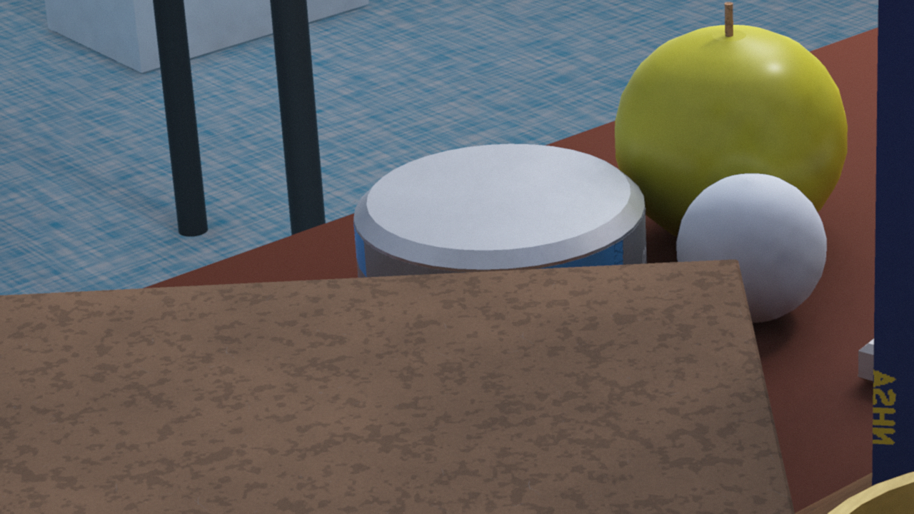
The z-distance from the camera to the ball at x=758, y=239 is 72 centimetres.
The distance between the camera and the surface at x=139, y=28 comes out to 280 centimetres.
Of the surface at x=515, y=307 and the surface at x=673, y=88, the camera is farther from the surface at x=673, y=88.
